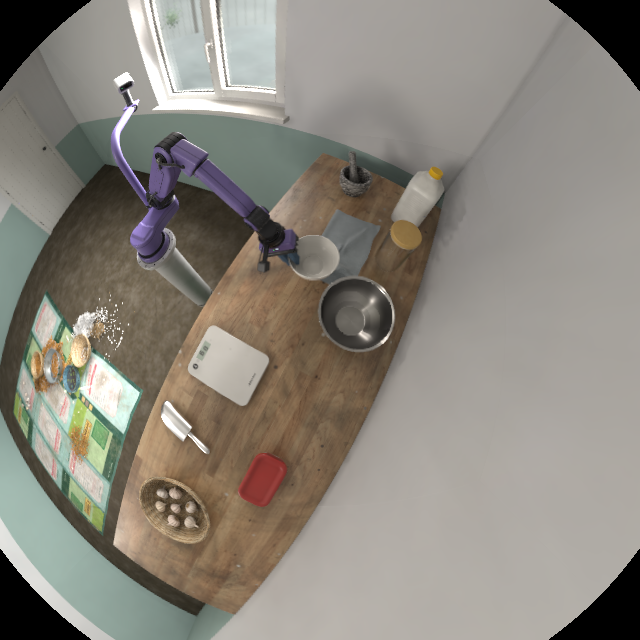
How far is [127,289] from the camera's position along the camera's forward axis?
157.9 cm

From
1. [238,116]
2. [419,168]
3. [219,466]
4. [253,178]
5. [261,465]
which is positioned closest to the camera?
[261,465]

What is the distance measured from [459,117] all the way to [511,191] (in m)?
0.565

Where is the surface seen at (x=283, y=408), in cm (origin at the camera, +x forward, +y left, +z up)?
(65.8, 10.7, -26.0)

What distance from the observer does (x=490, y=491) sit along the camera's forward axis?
0.162 m

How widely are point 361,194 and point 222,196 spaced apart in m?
0.642

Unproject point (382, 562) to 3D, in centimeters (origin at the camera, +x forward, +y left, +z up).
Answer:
(21.4, -9.5, -36.8)

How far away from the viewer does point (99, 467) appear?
1151 millimetres

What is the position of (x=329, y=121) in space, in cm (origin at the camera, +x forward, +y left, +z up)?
(87.6, -4.7, 97.4)

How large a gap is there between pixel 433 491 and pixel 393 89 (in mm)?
1229

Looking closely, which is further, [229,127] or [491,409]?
[229,127]

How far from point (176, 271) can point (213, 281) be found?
930 millimetres

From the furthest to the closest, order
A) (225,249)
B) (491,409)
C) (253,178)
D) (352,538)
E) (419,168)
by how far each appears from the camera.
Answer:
(225,249), (253,178), (419,168), (352,538), (491,409)

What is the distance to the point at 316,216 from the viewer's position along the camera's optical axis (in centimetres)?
82.9

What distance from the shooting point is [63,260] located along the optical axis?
5.106 ft

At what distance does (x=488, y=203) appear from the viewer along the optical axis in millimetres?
466

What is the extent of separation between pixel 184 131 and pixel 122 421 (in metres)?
2.331

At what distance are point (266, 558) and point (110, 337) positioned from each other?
198.9cm

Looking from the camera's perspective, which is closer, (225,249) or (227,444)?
(227,444)

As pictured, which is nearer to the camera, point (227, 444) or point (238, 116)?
point (227, 444)

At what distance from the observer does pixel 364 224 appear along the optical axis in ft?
2.747

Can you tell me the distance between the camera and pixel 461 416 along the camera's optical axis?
290mm

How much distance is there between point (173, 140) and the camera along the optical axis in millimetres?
324
